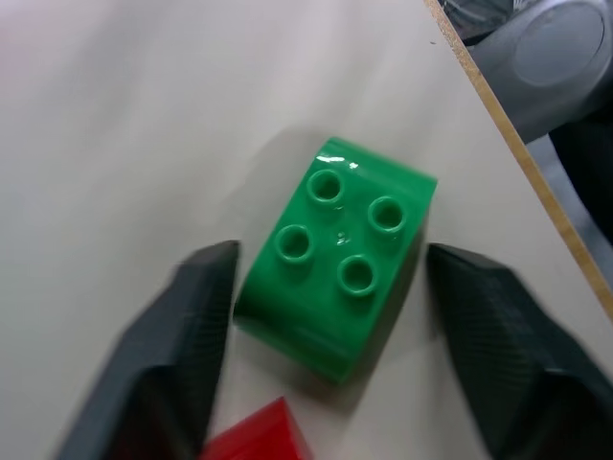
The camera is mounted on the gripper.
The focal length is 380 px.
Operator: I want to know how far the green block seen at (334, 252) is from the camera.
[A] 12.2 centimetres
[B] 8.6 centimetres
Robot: [B]
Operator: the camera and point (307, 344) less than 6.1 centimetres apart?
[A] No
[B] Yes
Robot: [A]
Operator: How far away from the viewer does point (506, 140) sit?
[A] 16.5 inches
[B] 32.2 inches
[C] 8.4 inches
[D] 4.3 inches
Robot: [D]
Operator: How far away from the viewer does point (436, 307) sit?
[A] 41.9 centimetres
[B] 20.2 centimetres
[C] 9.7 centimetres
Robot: [C]
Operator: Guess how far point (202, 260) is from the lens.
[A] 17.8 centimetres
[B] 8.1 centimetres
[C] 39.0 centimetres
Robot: [B]
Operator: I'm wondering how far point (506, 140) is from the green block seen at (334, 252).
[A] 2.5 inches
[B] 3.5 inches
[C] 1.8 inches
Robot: [A]
